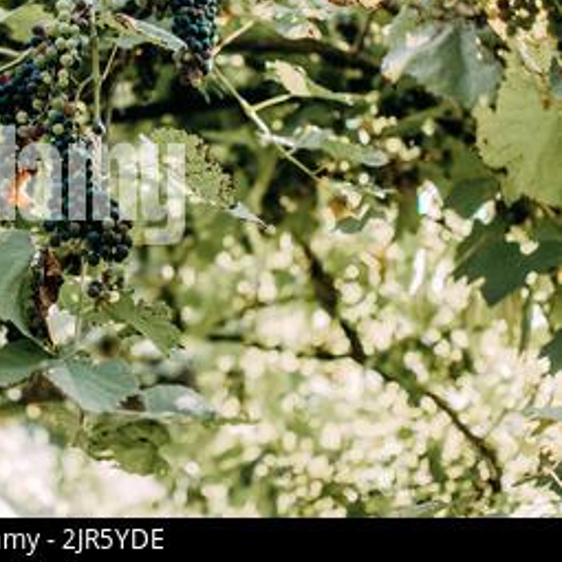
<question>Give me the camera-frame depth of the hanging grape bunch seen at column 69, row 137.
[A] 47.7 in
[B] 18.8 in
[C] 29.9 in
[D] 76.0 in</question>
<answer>A</answer>
